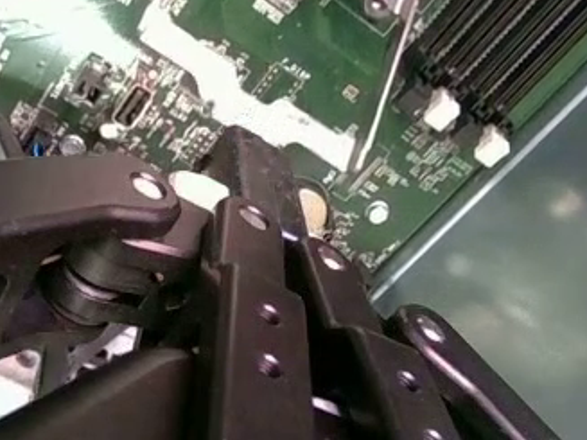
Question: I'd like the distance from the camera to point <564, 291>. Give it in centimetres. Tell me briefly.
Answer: From where the picture was taken, point <564, 291> is about 19.0 centimetres away.

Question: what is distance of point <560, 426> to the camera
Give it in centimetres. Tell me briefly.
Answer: Point <560, 426> sits 17.1 centimetres from the camera.

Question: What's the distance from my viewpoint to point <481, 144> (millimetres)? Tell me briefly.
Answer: The camera is separated from point <481, 144> by 216 millimetres.

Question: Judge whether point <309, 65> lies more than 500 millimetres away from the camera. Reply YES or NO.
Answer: NO

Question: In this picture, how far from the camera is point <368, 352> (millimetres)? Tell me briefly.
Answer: From the viewpoint of this photo, point <368, 352> is 100 millimetres away.

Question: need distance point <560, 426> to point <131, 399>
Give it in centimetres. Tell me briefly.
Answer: The estimated distance from point <131, 399> to point <560, 426> is 12.5 centimetres.

